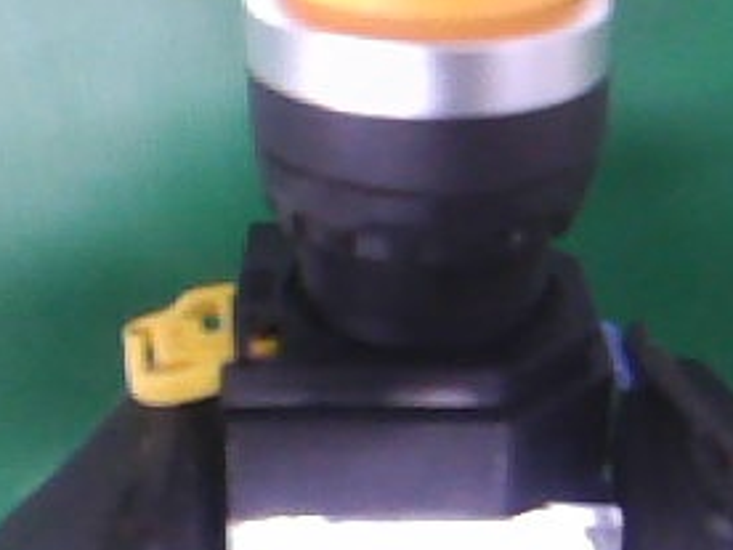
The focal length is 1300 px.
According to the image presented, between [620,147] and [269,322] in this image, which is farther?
[620,147]

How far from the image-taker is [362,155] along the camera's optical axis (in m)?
0.103

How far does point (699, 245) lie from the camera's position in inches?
6.55

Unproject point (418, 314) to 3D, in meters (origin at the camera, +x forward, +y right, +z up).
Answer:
(0.110, 0.004, -0.003)

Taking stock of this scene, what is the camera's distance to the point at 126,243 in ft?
0.548

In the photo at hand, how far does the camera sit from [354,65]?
101 millimetres

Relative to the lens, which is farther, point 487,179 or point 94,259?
point 94,259

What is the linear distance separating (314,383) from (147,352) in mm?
15

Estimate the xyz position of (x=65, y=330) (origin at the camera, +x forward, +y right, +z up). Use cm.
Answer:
(17.2, -3.9, -0.7)

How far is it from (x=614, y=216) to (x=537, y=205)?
61 millimetres

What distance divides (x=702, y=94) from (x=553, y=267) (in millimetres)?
51

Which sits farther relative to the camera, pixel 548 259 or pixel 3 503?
pixel 3 503

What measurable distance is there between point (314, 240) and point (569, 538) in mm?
35

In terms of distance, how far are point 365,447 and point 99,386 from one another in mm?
72

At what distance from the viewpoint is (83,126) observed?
161 mm

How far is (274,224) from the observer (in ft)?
0.406

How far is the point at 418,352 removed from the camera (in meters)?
0.112

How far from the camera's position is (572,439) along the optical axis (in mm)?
114

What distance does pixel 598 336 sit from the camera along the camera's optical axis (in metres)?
0.116

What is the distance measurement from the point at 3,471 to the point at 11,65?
0.055m

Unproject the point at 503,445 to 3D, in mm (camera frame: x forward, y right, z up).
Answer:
(110, 11, -14)
